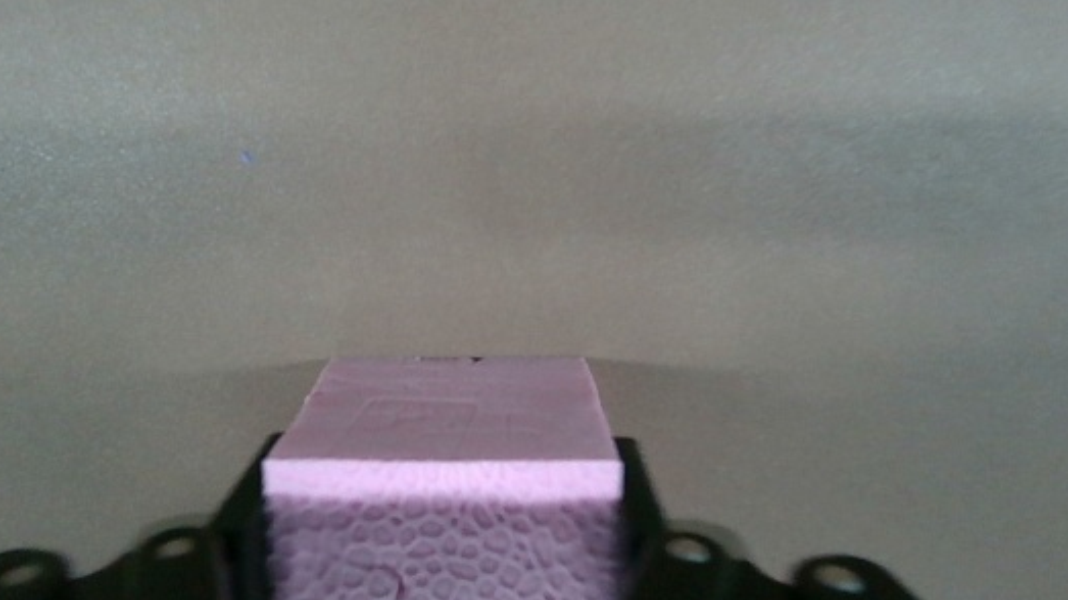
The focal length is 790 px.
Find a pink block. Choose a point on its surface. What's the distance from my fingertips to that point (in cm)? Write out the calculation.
Where the fingertips would meet: pixel (450, 501), depth ≈ 16.4 cm
Pink block: pixel (448, 523), depth ≈ 12.7 cm
Ahead = object depth - fingertip depth = 12.7 - 16.4 = -3.7 cm
Right of the fingertips ≈ 0.2 cm
Down from the fingertips ≈ -1.0 cm
Straight-line distance = √(ahead² + right² + down²) = √((-3.7)² + 0.2² + (-1.0)²) = 3.8 cm
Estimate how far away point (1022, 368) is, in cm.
18.7
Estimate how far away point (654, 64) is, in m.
0.181
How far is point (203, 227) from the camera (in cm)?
18.4
